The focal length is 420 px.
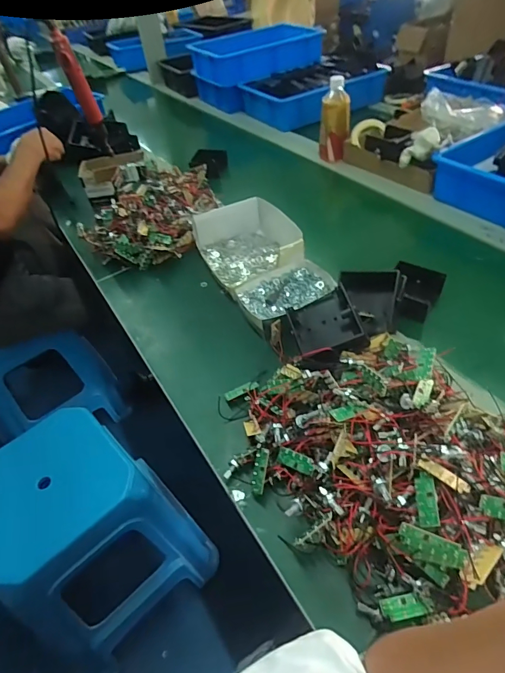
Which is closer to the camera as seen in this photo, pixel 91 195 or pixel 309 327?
pixel 309 327

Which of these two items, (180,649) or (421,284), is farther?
(180,649)

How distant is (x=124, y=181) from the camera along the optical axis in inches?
44.16

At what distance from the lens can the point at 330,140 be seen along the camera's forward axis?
1057mm

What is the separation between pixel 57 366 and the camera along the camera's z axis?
1645mm

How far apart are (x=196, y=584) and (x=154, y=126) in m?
2.304

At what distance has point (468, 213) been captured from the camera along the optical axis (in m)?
0.851

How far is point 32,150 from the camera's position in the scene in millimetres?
941

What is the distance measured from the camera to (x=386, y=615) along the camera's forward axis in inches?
14.48

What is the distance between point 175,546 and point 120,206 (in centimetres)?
76.9

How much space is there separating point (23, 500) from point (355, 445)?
2.211 feet

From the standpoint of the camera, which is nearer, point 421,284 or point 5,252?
point 421,284

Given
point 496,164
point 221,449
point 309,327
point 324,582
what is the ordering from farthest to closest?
1. point 496,164
2. point 309,327
3. point 221,449
4. point 324,582

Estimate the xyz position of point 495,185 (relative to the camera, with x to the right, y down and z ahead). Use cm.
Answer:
(45.0, -27.9, 77.2)

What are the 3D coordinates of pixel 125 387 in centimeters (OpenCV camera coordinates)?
(-48.2, 19.4, 157.8)

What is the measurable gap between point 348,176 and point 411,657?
3.429 feet

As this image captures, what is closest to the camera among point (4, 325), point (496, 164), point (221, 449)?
point (221, 449)

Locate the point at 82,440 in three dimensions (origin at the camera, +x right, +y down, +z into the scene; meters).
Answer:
(-0.358, 0.220, 0.877)

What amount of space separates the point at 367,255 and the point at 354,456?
0.863 metres

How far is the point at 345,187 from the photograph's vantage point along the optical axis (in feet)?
3.782

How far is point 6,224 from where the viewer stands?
860mm

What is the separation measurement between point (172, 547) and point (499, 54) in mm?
1639

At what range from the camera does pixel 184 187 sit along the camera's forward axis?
0.930 m
